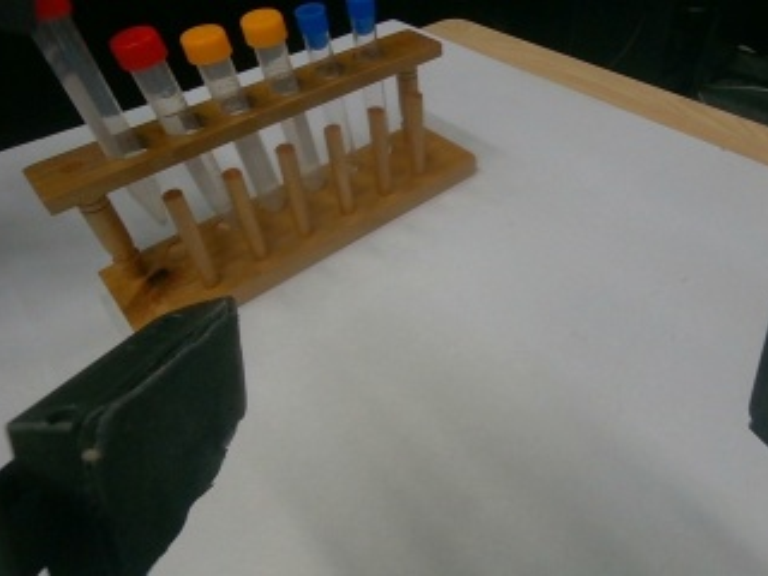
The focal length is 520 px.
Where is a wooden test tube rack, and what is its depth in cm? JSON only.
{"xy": [217, 260], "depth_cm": 30.0}
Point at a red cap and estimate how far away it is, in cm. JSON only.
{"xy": [138, 49], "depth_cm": 22.8}
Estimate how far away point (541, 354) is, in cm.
26.5
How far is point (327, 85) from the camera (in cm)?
29.6
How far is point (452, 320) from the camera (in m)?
0.282
